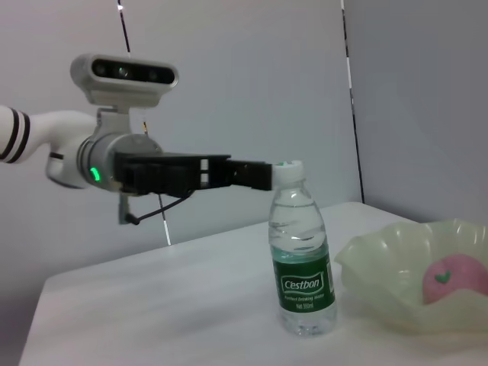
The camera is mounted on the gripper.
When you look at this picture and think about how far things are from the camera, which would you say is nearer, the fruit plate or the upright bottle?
Of the fruit plate and the upright bottle, the camera is closer to the upright bottle.
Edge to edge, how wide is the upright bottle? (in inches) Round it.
The upright bottle has a width of 2 inches.
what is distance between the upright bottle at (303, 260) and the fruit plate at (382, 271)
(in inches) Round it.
The vector from the upright bottle to the fruit plate has a length of 6 inches.
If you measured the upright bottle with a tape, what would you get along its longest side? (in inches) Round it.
The overall length of the upright bottle works out to 7 inches.
